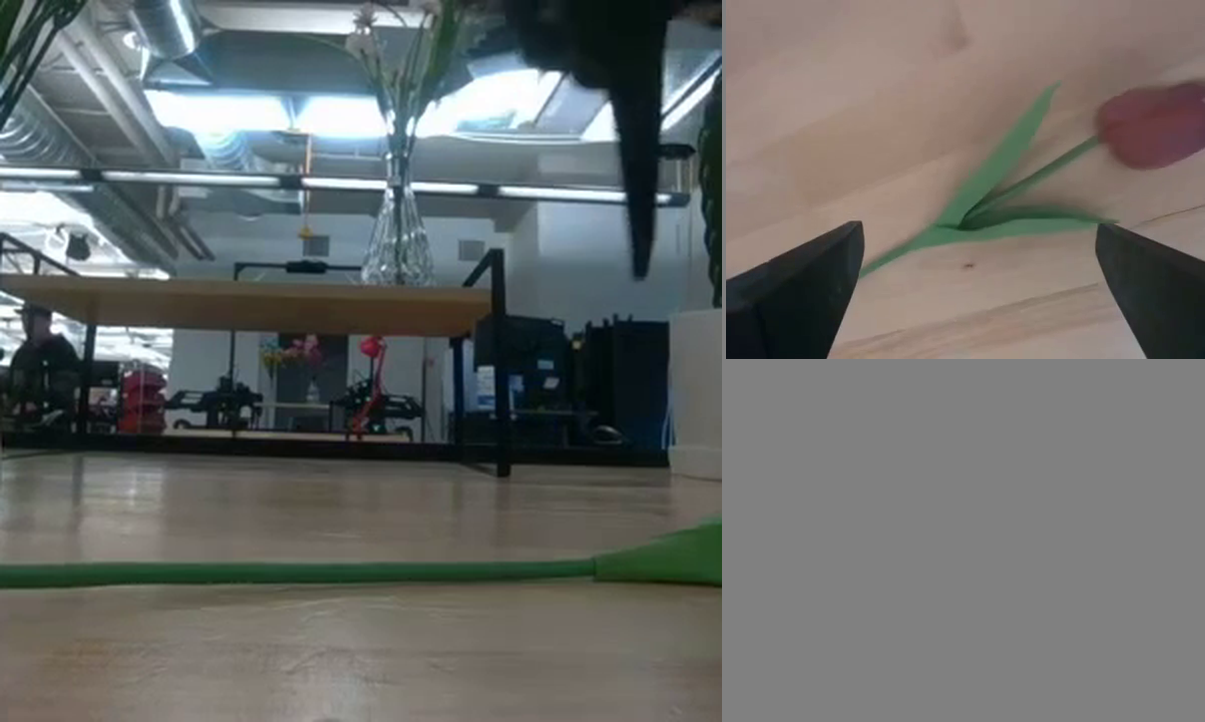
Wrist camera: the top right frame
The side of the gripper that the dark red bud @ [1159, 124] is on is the right.
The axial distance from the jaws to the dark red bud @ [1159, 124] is 3.9cm.
